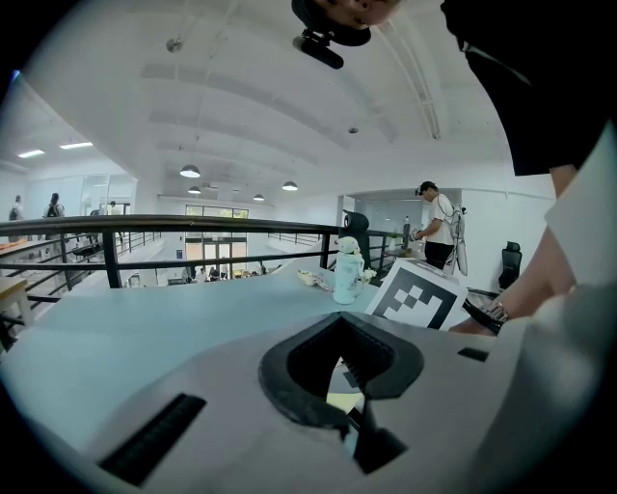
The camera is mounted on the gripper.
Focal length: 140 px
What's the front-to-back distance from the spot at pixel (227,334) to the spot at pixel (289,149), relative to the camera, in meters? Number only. 3.92
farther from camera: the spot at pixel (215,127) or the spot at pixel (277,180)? spot at pixel (277,180)
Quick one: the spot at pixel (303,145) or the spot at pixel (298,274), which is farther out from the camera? spot at pixel (303,145)
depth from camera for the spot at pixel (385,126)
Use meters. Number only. 2.69
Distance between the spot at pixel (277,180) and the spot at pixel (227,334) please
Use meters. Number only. 6.76
